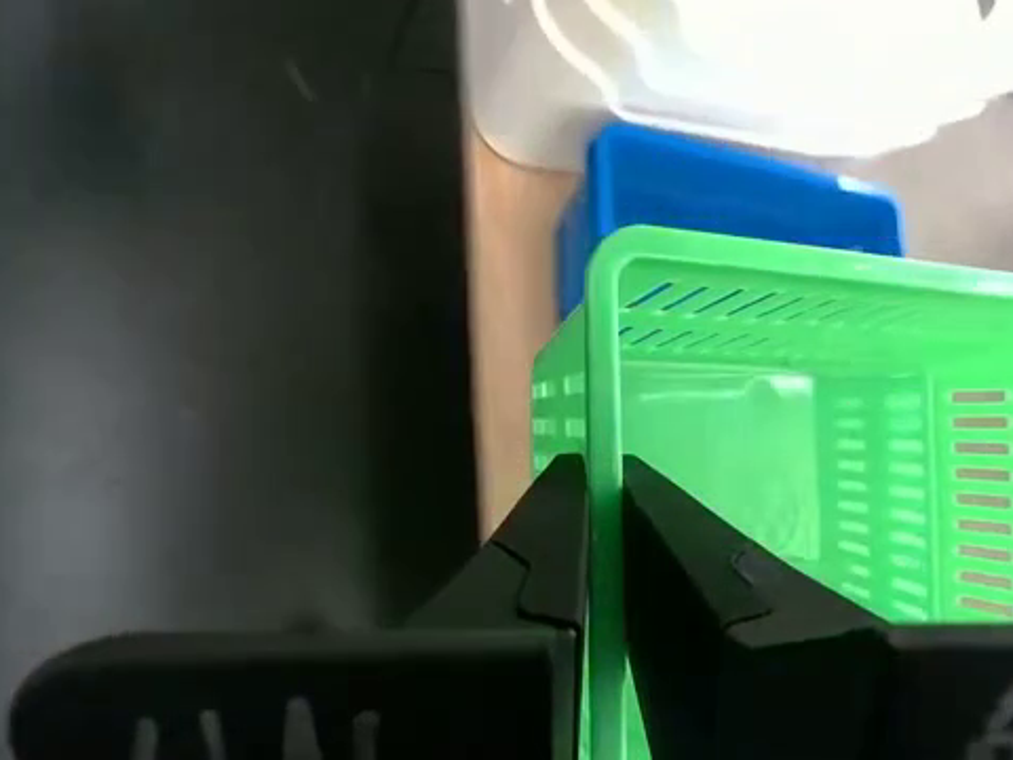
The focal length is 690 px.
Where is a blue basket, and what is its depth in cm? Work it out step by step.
Position in the image: (665, 180)
Edge pixels: (561, 226), (837, 175)
Apparent size = sqrt((837 - 561)^2 + (226 - 175)^2) = 281 px
True size: about 11.8 cm
Distance from the camera = focal length * true size / apparent size = 690 * 11.8 / 281 = 29.0 cm
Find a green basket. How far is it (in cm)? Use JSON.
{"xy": [927, 419], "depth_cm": 18.5}
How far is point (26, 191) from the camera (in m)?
0.345
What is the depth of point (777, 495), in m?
0.189
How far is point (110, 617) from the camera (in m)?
0.324
